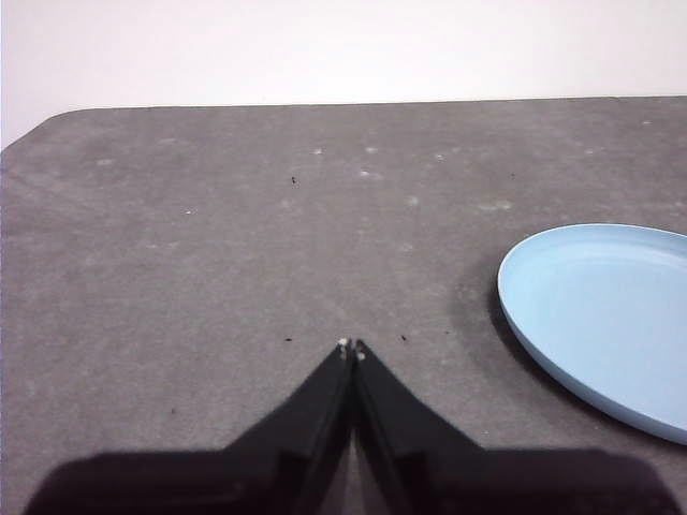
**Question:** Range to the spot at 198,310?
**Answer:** 0.333 m

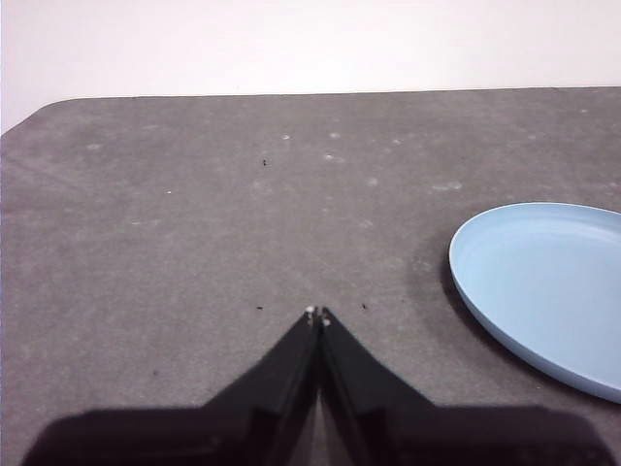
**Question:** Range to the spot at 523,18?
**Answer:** 0.721 m

